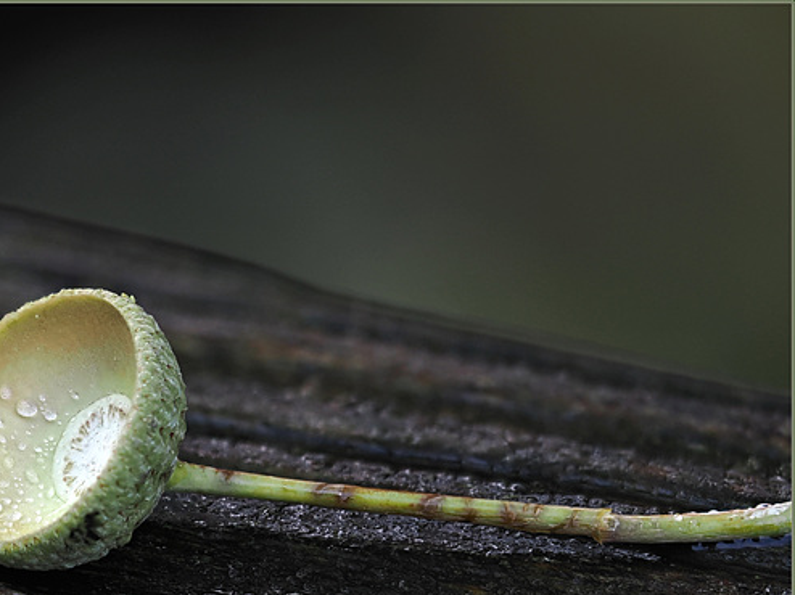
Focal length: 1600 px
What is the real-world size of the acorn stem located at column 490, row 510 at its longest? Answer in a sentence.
The longest side of the acorn stem located at column 490, row 510 is approximately 37 mm.
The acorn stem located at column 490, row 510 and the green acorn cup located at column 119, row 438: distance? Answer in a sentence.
distance from the acorn stem located at column 490, row 510 to the green acorn cup located at column 119, row 438 is roughly 23 mm
